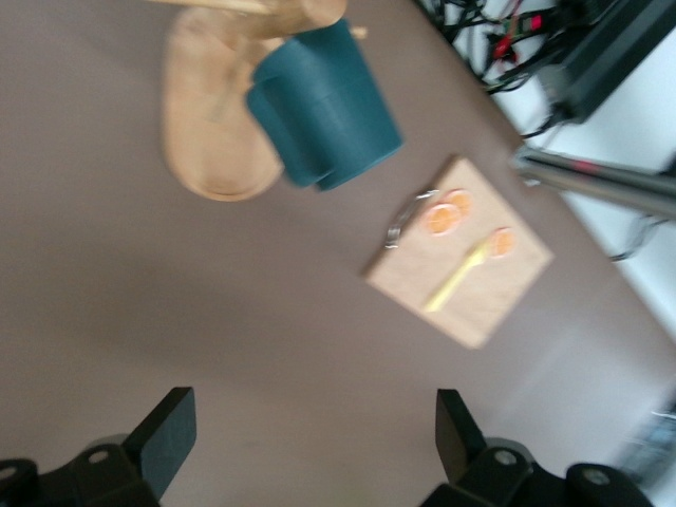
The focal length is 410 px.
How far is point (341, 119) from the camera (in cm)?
27.5
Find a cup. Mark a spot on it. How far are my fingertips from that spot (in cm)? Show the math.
Where the fingertips would meet: pixel (315, 412), depth ≈ 16.4 cm
Cup: pixel (322, 111), depth ≈ 27.3 cm
Ahead = object depth - fingertip depth = 27.3 - 16.4 = 10.9 cm
Right of the fingertips ≈ -0.2 cm
Down from the fingertips ≈ -16.0 cm
Straight-line distance = sqrt(ahead^2 + right^2 + down^2) = sqrt(10.9^2 + (-0.2)^2 + (-16.0)^2) = 19.4 cm
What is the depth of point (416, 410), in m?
0.843
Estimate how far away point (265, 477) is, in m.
0.741
